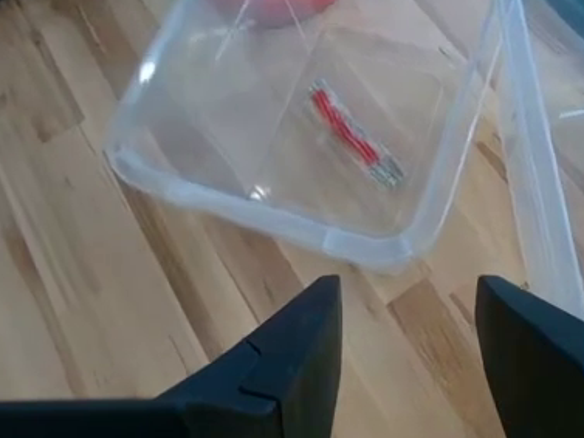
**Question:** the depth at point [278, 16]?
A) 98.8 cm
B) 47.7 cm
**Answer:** B) 47.7 cm

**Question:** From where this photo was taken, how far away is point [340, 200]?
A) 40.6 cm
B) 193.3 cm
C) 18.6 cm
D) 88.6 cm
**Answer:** A) 40.6 cm

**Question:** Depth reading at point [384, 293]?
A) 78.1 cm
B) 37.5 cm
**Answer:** B) 37.5 cm

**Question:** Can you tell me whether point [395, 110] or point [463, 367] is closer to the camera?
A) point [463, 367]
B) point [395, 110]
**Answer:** A) point [463, 367]

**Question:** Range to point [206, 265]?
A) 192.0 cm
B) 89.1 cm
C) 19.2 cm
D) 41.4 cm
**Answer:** D) 41.4 cm

